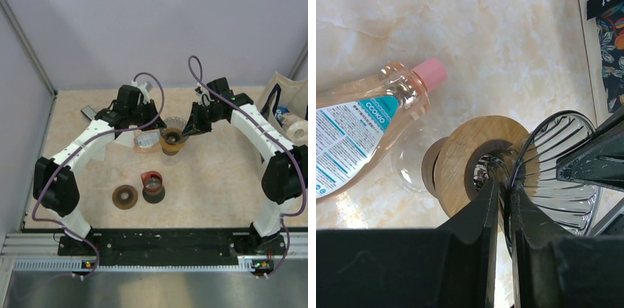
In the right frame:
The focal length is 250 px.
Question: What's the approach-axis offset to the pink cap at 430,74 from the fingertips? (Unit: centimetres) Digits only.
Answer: 16.1

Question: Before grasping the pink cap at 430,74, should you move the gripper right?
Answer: Nope.

